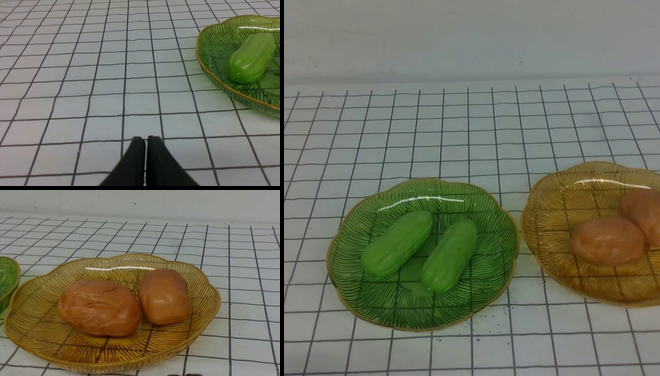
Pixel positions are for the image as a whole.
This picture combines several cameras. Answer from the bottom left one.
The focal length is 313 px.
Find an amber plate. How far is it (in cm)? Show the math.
Pixel: (36, 332)
Endpoints: (4, 326), (221, 301)
Apparent span = sqrt((221 - 4)^2 + (326 - 301)^2) = 218 px
Real span: about 24.1 cm
Depth = focal length * real span / apparent span = 313 * 24.1 / 218 = 34.6 cm
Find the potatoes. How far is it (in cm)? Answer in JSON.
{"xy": [99, 308], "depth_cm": 33.5}
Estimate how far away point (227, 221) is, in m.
0.726
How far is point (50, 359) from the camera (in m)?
0.298
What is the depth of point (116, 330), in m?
0.345
